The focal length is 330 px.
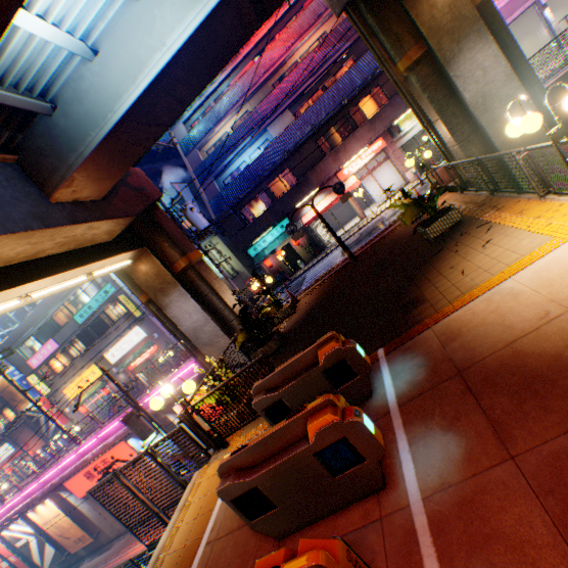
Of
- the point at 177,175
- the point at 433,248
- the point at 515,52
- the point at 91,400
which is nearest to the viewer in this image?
the point at 433,248

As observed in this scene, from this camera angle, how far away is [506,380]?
12.1 feet

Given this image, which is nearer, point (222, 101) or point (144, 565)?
point (144, 565)

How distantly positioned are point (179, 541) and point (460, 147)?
44.8 ft

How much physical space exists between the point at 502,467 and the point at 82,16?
425 inches

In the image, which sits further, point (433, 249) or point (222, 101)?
point (222, 101)

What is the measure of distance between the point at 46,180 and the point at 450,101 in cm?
1265

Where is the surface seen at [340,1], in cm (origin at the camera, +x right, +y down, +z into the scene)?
(181, -886, 1035)

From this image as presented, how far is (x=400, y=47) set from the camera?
35.5 feet

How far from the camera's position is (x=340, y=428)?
3556mm

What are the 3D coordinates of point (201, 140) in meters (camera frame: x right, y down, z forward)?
(-6.98, -12.30, 28.73)

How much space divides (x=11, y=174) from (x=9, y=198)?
99 cm

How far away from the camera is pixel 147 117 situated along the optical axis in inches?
358

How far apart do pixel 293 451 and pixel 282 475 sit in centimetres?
37

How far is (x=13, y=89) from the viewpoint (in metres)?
7.71

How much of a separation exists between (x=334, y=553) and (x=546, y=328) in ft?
11.8

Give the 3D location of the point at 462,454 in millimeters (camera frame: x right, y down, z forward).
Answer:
(1894, 1806, 3338)

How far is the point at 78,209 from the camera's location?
990 cm

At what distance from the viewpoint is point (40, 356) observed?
34279 mm

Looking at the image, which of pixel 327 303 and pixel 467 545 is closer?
pixel 467 545

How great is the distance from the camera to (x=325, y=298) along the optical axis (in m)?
12.8

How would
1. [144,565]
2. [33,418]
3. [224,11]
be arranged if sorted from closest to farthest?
1. [224,11]
2. [144,565]
3. [33,418]

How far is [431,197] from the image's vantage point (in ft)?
32.4
